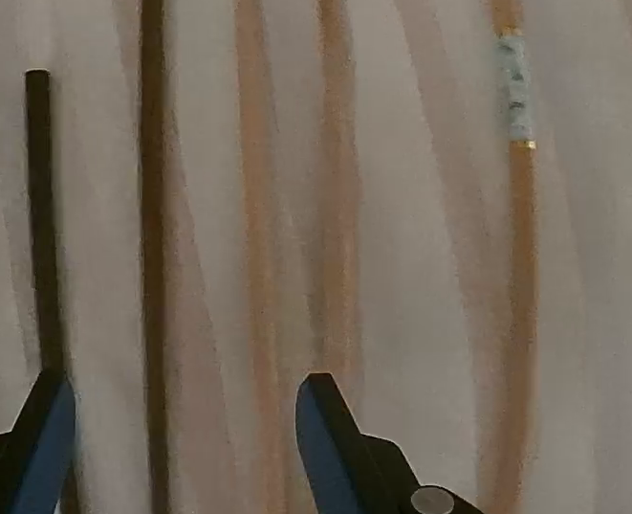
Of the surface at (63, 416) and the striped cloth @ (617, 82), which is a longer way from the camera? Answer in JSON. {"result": "striped cloth @ (617, 82)"}
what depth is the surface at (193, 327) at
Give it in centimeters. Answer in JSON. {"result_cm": 14.9}
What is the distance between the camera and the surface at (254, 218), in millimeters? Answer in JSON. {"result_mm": 150}
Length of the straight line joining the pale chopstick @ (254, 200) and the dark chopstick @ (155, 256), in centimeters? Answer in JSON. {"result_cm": 3.0}
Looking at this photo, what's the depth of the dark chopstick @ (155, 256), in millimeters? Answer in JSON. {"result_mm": 148}
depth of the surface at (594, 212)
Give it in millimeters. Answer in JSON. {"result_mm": 156}
